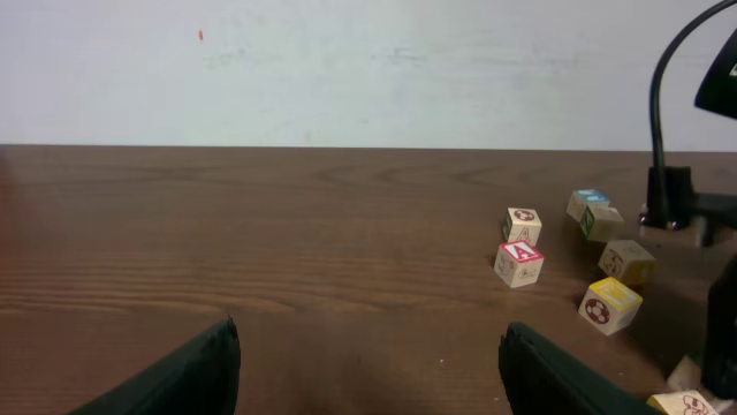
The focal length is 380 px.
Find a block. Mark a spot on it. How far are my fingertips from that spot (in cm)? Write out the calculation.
Where the fingertips would meet: pixel (367, 341), depth ≈ 9.5 cm
Block: pixel (610, 304), depth ≈ 29.2 cm
Forward = object depth − fingertip depth = 29.2 − 9.5 = 19.7 cm
Right of the fingertips ≈ 19.0 cm
Down from the fingertips ≈ 4.2 cm
Straight-line distance = √(forward² + right² + down²) = √(19.7² + 19.0² + 4.2²) = 27.7 cm
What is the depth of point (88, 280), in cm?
34.0
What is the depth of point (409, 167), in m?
0.546
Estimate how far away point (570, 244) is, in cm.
40.1
